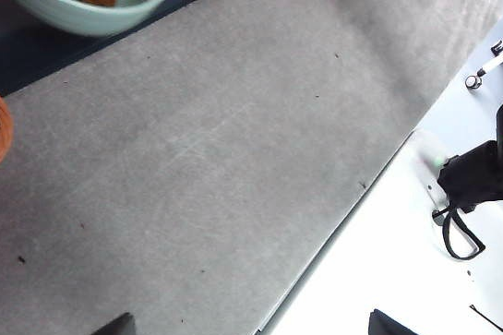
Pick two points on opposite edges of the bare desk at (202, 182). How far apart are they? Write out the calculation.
True span ≈ 25.2 cm
Edges: (59, 72), (307, 262)
Apparent span = √((307 − 59)² + (262 − 72)²) = 312 px
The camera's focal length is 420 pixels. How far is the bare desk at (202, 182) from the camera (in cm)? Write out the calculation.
Depth = focal length × true span / apparent span = 420 × 25.2 / 312 = 33.9 cm
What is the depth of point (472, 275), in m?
0.476
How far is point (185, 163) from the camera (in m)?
0.346
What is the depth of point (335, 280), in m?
0.382
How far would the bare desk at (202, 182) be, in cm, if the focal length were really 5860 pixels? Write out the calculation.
Depth = focal length × true span / apparent span = 5860 × 25.2 / 312 = 473.3 cm
